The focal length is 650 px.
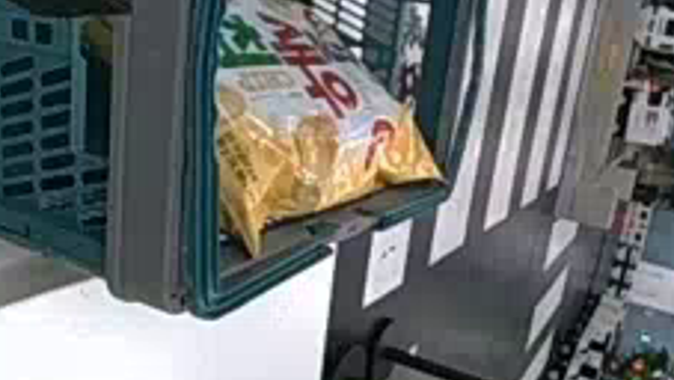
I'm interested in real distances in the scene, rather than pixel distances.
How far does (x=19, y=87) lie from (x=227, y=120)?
88 mm

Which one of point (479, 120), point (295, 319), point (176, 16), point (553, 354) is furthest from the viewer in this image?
point (553, 354)

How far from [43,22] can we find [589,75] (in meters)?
6.57

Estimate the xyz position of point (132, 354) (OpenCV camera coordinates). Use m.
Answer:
(-0.145, 0.118, 0.464)

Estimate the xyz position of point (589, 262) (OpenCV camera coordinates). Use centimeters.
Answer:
(437.0, 126.4, 1087.6)

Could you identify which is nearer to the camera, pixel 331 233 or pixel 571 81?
pixel 331 233

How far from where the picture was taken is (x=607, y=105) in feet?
22.63

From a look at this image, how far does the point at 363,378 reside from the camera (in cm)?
277.7

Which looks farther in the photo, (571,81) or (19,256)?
(571,81)

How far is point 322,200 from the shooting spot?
0.34 metres

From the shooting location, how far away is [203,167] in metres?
0.24

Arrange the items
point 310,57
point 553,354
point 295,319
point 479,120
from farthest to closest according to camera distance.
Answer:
point 553,354 > point 479,120 > point 295,319 > point 310,57

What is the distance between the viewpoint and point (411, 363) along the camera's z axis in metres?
2.94

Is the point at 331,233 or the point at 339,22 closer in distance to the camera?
the point at 331,233

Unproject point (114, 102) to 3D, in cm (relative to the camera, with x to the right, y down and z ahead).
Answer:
(-8.2, -3.2, 24.4)

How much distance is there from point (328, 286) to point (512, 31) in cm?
327.9

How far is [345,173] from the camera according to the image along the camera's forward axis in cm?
36.4

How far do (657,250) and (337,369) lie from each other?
42.027 ft

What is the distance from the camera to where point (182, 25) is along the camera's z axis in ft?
0.74

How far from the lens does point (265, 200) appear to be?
32.3 centimetres

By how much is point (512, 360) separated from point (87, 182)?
6.46m

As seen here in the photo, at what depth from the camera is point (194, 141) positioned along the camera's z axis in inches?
9.25

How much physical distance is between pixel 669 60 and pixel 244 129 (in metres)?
10.23
